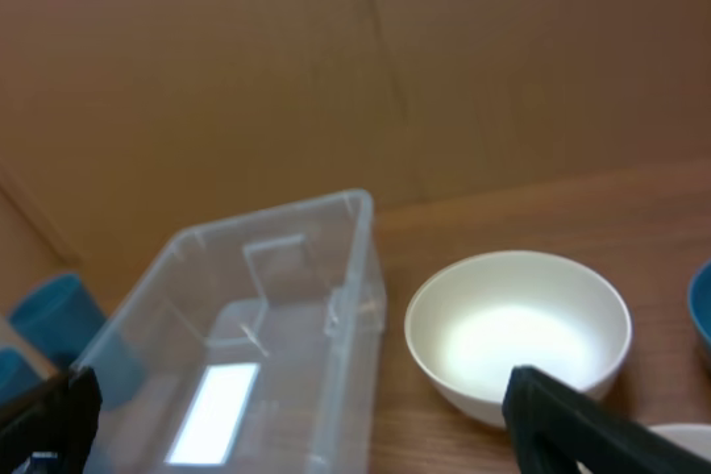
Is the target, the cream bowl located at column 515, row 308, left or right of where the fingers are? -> Right, as far as I can tell.
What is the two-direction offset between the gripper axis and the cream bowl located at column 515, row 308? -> Move the gripper 8.3 inches right and 6.5 inches down.
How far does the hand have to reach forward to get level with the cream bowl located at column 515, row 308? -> It's 10.9 inches.
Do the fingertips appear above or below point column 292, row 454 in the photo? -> In the photo, the fingertips are above point column 292, row 454.
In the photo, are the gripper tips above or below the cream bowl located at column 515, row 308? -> In the photo, the gripper tips are below the cream bowl located at column 515, row 308.
